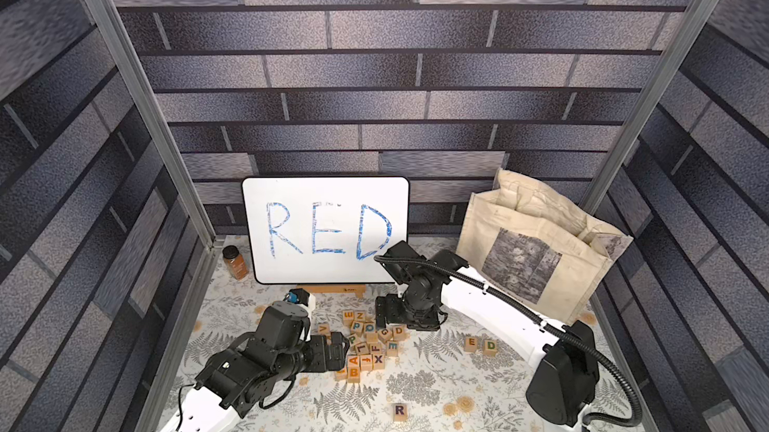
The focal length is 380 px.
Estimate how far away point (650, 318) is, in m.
0.919
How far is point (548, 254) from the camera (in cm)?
89.2
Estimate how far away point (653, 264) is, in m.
0.911
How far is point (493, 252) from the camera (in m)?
0.985
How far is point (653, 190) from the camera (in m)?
0.912
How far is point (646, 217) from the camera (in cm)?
93.5
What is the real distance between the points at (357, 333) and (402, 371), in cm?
14.8
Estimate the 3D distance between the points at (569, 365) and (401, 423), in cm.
47.5
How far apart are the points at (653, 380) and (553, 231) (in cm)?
44.0
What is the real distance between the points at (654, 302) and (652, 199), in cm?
24.8
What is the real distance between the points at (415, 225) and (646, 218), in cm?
61.8
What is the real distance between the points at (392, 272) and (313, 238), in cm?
35.0
